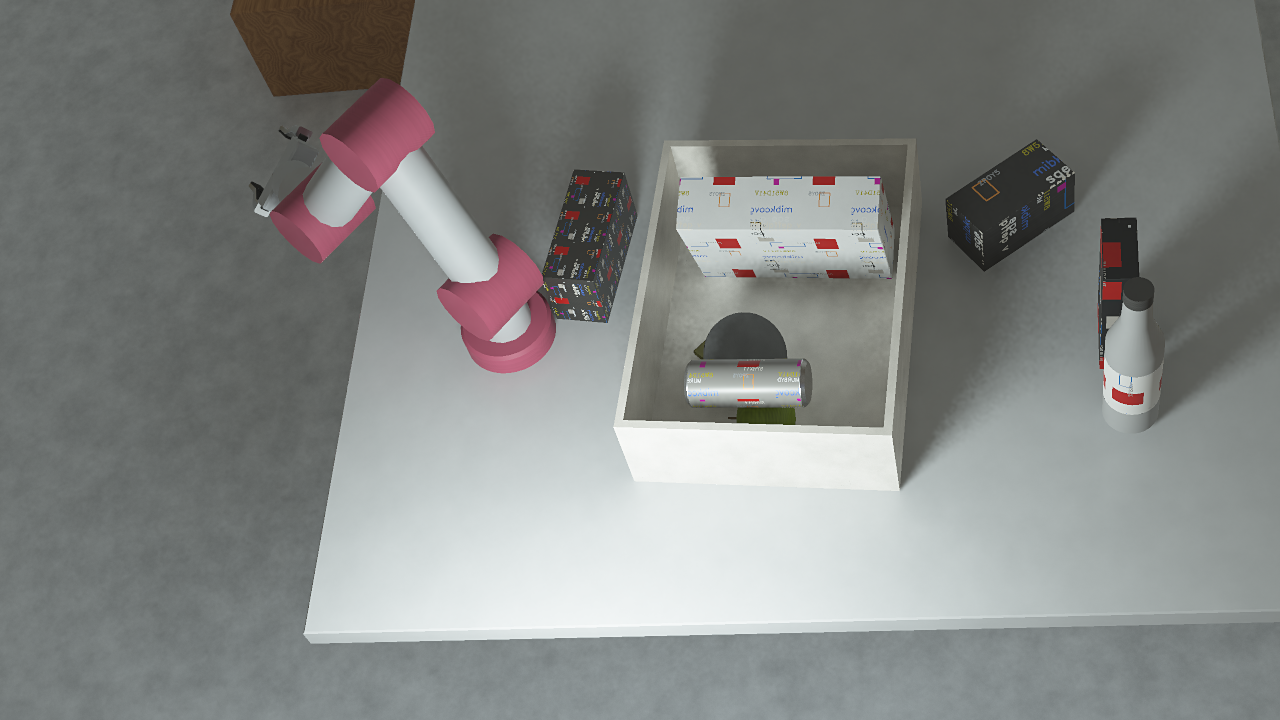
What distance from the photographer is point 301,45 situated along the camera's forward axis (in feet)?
12.041

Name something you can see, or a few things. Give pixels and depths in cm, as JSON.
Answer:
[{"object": "box", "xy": [1010, 204], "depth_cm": 206.3}]

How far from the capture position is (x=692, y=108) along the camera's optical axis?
91.92 inches

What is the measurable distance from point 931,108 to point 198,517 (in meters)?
1.652

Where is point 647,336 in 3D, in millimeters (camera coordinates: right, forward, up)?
(9, 2052, 27)

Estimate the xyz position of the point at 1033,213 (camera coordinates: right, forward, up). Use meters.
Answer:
(0.456, 2.082, 0.170)

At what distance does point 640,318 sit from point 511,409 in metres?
0.217

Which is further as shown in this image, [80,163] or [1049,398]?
[80,163]

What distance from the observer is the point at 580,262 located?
2119mm

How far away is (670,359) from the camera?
2122 millimetres

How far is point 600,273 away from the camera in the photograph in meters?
2.126

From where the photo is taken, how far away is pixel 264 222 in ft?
11.891

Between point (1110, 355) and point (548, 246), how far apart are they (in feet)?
2.403

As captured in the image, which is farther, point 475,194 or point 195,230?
point 195,230

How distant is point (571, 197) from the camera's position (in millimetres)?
2176

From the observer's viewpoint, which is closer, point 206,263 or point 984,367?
point 984,367

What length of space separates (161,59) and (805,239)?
235.2 cm

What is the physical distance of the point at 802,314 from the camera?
212.2 cm
